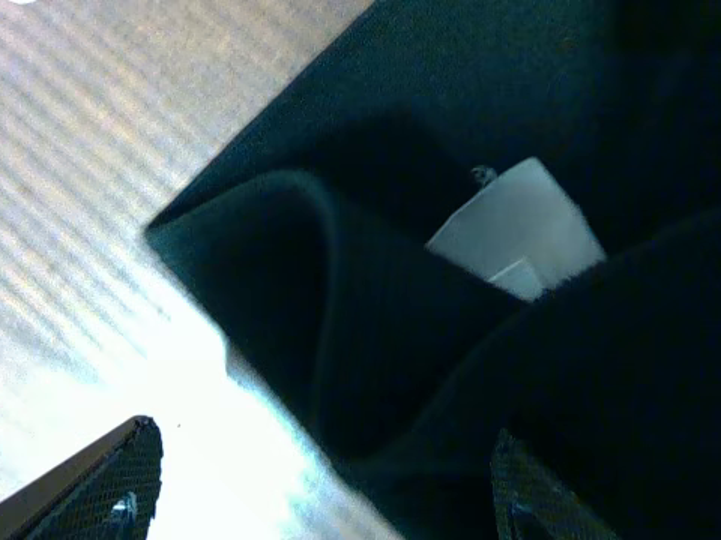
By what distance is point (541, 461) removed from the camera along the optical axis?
7.9cm

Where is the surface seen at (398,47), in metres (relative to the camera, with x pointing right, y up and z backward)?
(0.007, 0.040, -0.088)

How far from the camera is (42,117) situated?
0.109 metres

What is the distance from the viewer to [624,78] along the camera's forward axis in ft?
0.281

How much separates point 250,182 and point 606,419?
8.2 cm

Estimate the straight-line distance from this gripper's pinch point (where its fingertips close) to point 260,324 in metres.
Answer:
0.026

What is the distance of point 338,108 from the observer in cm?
9.2

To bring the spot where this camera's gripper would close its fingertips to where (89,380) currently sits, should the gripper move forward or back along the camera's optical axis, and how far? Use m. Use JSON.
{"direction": "forward", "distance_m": 0.028}

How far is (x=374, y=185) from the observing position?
94mm

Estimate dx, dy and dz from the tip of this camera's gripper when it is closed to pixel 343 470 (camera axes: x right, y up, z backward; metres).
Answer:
(0.005, -0.011, -0.013)

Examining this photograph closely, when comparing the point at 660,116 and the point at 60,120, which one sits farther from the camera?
the point at 60,120

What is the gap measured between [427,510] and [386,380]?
0.033 metres

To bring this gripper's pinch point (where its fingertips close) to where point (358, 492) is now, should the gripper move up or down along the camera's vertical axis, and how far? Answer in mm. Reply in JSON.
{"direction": "down", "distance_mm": 18}

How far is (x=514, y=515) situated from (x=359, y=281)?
4.9 centimetres

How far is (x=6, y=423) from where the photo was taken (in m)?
0.132

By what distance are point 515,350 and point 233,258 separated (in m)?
0.058

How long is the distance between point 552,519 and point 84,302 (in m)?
0.111

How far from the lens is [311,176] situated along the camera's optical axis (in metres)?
0.093

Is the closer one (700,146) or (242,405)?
(700,146)

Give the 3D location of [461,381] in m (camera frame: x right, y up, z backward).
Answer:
(0.019, -0.021, -0.092)

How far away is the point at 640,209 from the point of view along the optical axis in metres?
0.089

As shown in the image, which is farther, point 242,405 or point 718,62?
point 242,405

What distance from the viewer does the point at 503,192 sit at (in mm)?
92

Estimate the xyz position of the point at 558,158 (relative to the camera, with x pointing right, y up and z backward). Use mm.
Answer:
(35, 20, -90)
